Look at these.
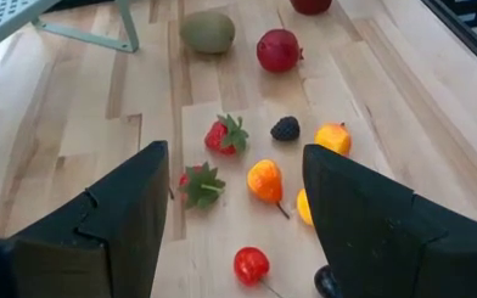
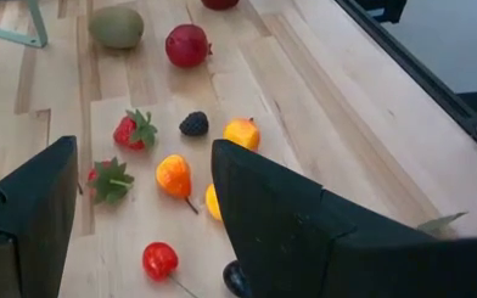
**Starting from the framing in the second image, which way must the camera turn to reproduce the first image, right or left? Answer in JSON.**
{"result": "left"}

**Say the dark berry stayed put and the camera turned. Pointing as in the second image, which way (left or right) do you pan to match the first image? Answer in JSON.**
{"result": "left"}

